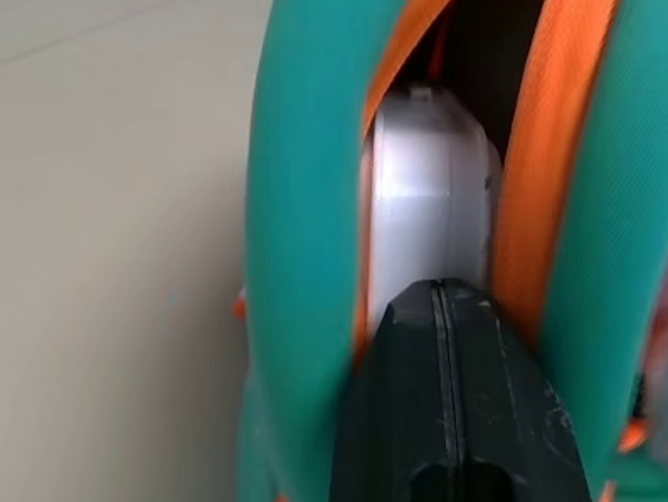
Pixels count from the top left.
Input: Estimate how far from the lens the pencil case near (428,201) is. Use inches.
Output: Estimated at 4.4 in.
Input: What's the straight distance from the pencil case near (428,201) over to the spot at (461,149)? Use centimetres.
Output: Close to 1.1 cm.
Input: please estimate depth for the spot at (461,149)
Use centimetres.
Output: I'd estimate 11.5 cm.
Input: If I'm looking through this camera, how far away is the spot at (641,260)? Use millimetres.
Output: Maybe 99 mm.
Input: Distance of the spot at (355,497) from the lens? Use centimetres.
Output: It's 7.5 cm away.
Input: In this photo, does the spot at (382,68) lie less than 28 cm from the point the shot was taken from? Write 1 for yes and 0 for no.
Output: 1
